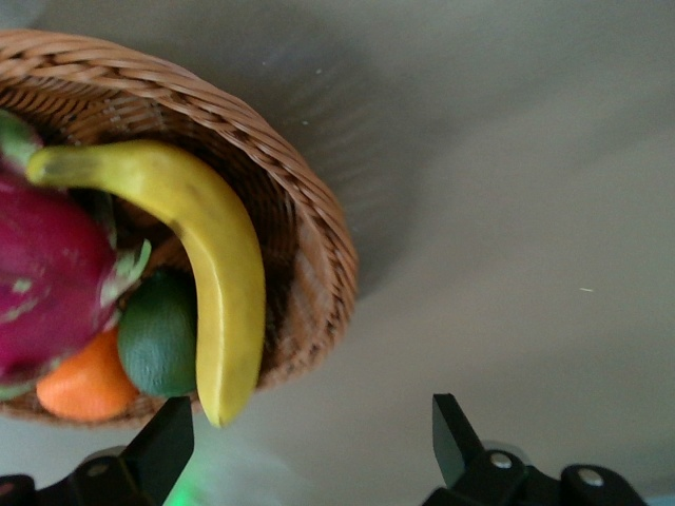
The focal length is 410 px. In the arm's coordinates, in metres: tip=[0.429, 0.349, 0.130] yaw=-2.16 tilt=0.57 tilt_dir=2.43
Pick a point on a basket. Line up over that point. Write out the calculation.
Basket: at (107, 108)
Where the gripper would land: (328, 284)
Error right in the picture: about -0.112 m
Error up in the picture: about 0.080 m
Picture right, in the arm's axes = (cos(yaw), sin(yaw)) = (cos(-2.16), sin(-2.16)) = (-0.556, -0.831)
Picture up, in the arm's axes = (-sin(yaw), cos(yaw)) = (0.831, -0.556)
Move = error right * picture right + error up * picture up = -0.112 * (-0.556, -0.831) + 0.080 * (0.831, -0.556) = (0.129, 0.049) m
Target = tip + move = (0.429, 0.349) + (0.129, 0.049) = (0.558, 0.398) m
Length of the move = sqrt(0.129^2 + 0.049^2) = 0.138 m
Lined up to begin with (within 0.02 m)? 0.138 >= 0.02, so no
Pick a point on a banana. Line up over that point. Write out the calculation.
Banana: at (153, 174)
Where the gripper would land: (328, 284)
Error right in the picture: about -0.081 m
Error up in the picture: about 0.060 m
Picture right, in the arm's axes = (cos(yaw), sin(yaw)) = (cos(-2.16), sin(-2.16)) = (-0.556, -0.831)
Picture up, in the arm's axes = (-sin(yaw), cos(yaw)) = (0.831, -0.556)
Move = error right * picture right + error up * picture up = -0.081 * (-0.556, -0.831) + 0.060 * (0.831, -0.556) = (0.095, 0.034) m
Target = tip + move = (0.429, 0.349) + (0.095, 0.034) = (0.524, 0.383) m
Length of the move = sqrt(0.095^2 + 0.034^2) = 0.101 m
Lined up to begin with (within 0.02 m)? 0.101 >= 0.02, so no
